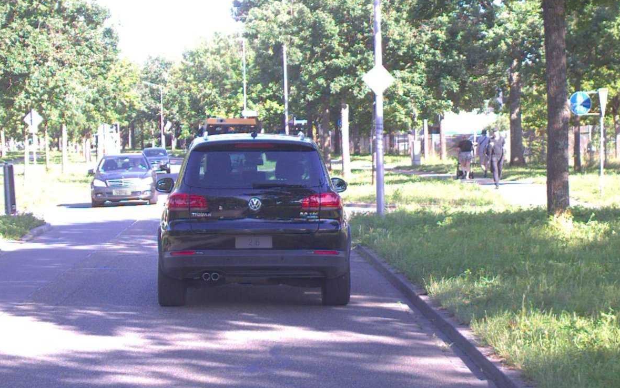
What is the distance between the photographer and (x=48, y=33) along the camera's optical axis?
195ft

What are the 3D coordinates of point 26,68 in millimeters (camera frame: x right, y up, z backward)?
(-9255, 4048, -58667)

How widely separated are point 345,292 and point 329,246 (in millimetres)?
653

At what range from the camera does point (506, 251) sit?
2072cm

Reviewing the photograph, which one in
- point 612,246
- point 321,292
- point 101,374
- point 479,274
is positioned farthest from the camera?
point 612,246

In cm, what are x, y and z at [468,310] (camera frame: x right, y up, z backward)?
(134, -98, -1518)

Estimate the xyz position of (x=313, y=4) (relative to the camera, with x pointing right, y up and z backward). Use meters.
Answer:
(0.13, 6.85, -65.64)

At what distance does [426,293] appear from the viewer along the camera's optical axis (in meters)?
18.2

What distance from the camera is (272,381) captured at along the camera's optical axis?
11.8 metres

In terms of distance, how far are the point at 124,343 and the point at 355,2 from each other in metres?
39.6

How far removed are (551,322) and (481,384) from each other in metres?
1.48

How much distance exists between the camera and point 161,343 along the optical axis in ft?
47.2

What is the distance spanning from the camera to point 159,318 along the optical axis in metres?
16.3

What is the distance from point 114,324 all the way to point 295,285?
190 centimetres

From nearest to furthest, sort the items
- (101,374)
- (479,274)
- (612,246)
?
1. (101,374)
2. (479,274)
3. (612,246)

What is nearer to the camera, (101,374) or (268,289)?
(101,374)

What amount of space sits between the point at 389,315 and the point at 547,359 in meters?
5.41

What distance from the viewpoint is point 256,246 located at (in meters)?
16.2

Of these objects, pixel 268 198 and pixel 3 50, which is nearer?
pixel 268 198

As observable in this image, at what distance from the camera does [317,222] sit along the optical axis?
16.2 m

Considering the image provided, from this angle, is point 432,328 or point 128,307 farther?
point 128,307

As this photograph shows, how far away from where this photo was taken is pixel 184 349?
13.8 metres

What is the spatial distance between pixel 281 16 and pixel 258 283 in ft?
162
